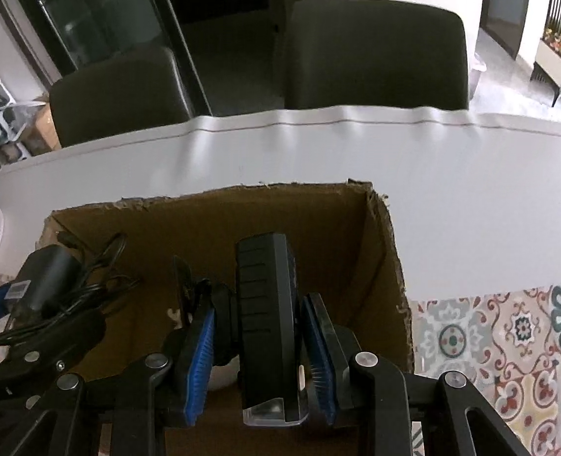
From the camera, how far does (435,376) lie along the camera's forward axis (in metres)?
0.226

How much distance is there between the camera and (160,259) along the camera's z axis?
23.5 centimetres

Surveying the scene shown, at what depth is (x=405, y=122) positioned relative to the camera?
39.5 cm

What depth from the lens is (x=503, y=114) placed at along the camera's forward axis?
38.4 centimetres

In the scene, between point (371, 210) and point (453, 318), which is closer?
point (371, 210)

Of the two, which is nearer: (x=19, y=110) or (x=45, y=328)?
(x=45, y=328)

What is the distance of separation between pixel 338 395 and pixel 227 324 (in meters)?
0.051

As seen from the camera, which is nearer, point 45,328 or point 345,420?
point 345,420

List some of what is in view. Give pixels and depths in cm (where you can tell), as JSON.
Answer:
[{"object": "adapter", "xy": [48, 275], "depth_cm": 12.4}, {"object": "patterned tablecloth", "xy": [525, 329]}]

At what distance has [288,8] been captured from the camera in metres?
1.123

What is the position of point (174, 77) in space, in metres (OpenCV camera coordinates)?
(-0.179, -0.259, 0.452)

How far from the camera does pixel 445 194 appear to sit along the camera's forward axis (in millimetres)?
325

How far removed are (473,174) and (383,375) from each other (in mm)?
363

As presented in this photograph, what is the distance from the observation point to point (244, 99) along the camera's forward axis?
1.643 meters

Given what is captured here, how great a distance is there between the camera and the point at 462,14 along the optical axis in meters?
0.850

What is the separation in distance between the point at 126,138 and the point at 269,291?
1.614 ft

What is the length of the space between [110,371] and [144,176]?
0.281m

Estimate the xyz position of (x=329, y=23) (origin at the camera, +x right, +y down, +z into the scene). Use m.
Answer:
(0.100, -0.386, 0.475)
